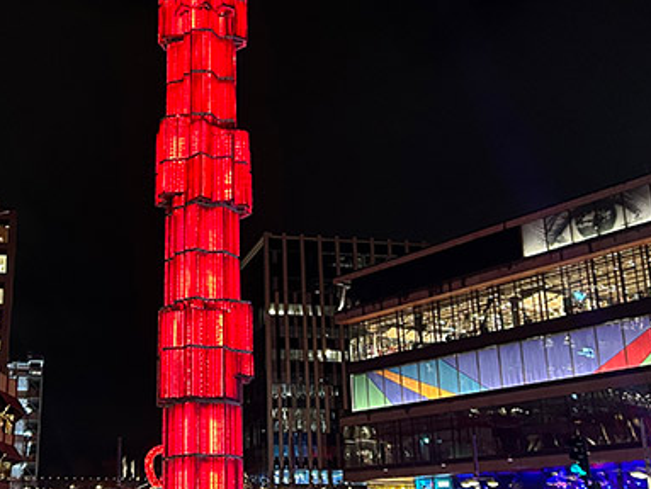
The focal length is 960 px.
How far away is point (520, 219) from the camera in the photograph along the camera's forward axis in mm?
80874

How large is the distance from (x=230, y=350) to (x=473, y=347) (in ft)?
111

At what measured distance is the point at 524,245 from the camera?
79.7 m

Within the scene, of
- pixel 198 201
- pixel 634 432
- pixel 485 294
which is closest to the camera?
pixel 198 201

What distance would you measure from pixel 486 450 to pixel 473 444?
2.06 meters

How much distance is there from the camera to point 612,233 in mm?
71905

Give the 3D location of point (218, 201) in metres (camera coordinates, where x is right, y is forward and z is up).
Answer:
(-5.73, 50.68, 2.32)

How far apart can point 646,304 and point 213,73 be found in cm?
3420

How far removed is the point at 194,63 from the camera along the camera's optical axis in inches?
2055

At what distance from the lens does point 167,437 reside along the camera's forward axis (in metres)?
49.7

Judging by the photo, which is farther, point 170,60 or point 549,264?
point 549,264

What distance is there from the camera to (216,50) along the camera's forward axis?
53.0 meters

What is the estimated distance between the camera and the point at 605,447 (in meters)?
67.9

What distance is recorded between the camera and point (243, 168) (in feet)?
171

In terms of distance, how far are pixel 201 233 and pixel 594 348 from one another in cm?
3313

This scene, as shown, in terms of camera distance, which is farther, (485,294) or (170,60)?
(485,294)

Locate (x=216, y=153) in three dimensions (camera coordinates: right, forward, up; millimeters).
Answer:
(-5902, 51272, 4931)

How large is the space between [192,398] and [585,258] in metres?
36.1

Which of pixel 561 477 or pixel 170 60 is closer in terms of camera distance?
pixel 170 60

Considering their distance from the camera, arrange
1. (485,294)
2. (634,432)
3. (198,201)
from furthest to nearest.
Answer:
(485,294), (634,432), (198,201)

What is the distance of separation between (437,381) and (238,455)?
33951 millimetres

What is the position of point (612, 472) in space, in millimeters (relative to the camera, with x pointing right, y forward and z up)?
(19317, 69899, -15480)

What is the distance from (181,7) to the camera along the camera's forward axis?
2098 inches
